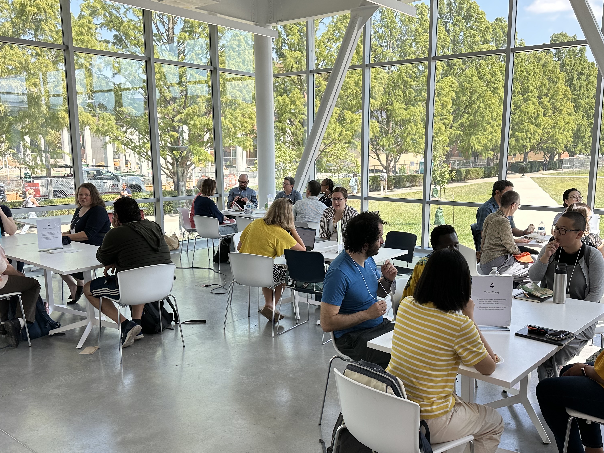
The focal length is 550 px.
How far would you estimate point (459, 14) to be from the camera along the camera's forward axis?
8.92 m

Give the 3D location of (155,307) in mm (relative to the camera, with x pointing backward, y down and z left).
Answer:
(-5576, 815, 1458)

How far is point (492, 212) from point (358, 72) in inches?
190

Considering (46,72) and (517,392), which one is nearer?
(517,392)

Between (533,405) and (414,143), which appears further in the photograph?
(414,143)

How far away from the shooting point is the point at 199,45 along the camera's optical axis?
10622 millimetres

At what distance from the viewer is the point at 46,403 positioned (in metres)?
4.00

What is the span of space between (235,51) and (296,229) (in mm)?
6092

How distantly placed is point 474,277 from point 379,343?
641mm

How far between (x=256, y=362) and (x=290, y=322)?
3.86 feet

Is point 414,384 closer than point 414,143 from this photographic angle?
Yes

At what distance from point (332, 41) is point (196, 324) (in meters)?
6.85

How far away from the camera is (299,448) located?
3297 millimetres

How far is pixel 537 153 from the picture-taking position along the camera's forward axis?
8346 mm

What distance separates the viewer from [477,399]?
3.90 m

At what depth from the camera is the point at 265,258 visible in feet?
17.3

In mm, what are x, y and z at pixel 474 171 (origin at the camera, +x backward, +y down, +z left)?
(-9026, -901, -2839)

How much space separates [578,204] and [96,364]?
4715mm

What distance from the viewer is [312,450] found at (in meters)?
3.27

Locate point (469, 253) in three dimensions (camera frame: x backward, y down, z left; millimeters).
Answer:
(-5371, 265, -1651)

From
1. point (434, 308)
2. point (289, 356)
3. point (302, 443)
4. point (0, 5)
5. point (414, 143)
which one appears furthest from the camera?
point (414, 143)

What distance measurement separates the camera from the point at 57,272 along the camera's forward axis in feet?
16.3

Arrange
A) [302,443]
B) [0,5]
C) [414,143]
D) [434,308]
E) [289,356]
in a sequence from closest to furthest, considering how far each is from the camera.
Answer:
[434,308] < [302,443] < [289,356] < [0,5] < [414,143]
